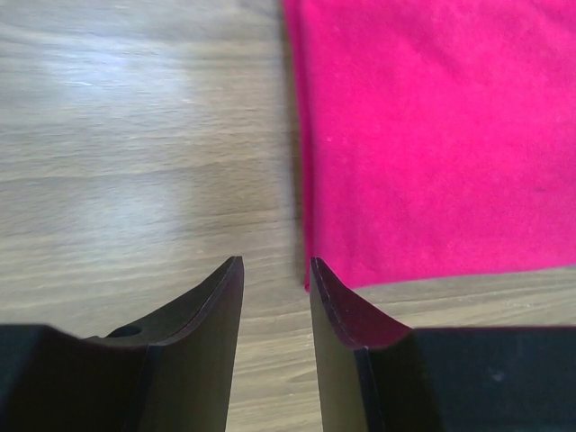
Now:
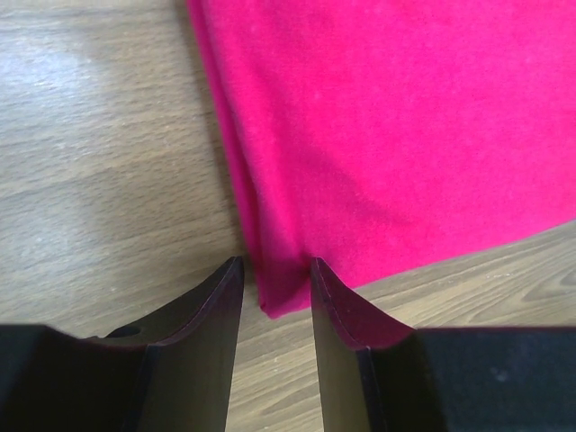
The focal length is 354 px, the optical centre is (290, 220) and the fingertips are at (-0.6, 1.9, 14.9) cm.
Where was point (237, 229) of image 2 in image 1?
[298, 222]
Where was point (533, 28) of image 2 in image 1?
[565, 94]
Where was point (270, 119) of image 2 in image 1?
[341, 141]
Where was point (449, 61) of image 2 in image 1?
[486, 113]
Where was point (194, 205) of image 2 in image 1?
[269, 198]
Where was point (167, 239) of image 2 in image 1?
[245, 221]
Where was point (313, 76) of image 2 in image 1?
[376, 114]
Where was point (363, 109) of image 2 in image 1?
[411, 143]
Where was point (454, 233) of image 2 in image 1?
[477, 255]
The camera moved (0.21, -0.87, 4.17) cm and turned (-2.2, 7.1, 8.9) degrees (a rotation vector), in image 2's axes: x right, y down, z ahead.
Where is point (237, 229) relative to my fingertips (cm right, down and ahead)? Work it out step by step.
Same point in image 1: (298, 222)
Lens distortion: small
Corrected for the turn = (298, 222) rotated by (2.2, -7.1, -8.9) degrees = (253, 211)
Shift in y = 211 - 229 = -18 px
Pixels from centre = 211 - 220 = -9 px
Depth = (focal length × move down - pixels from centre × move ahead) / shift = (354 × (-0.87) - (-9) × 4.17) / (-18) = (-307.98 - (-37.53)) / (-18) = -270.45 / (-18) = 15.0 cm
Right of the camera = (x - centre x) × depth / focal length = (237 - 290) × 15.0 / 354 = -2.2 cm
Down from the camera = (y - centre y) × depth / focal length = (229 - 220) × 15.0 / 354 = 0.4 cm
From the fingertips = (right, down, depth) - fingertips = (-2.2, 0.4, 15.0) - (-0.6, 1.9, 14.9) = (-1.6, -1.5, 0.1) cm
If I closed now, would that point be between the fingertips? maybe
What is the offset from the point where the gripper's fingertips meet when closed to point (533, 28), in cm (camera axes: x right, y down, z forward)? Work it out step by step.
Same point in image 1: (565, 94)
Lens distortion: small
Corrected for the turn = (565, 94) rotated by (2.2, -7.1, -8.9) degrees = (483, 54)
Shift in x = 483 - 533 = -50 px
Pixels from centre = 483 - 290 = 193 px
Depth = (focal length × move right - pixels from centre × move ahead) / shift = (354 × 0.21 - 193 × 4.17) / (-50) = (74.34 - 804.81) / (-50) = -730.47 / (-50) = 14.6 cm
Right of the camera ≈ 10.2 cm
Down from the camera ≈ -8.0 cm
From the fingertips = (right, down, depth) - fingertips = (10.2, -8.0, 14.6) - (-0.6, 1.9, 14.9) = (10.8, -9.9, -0.3) cm
If I closed now, would that point be between the fingertips? no
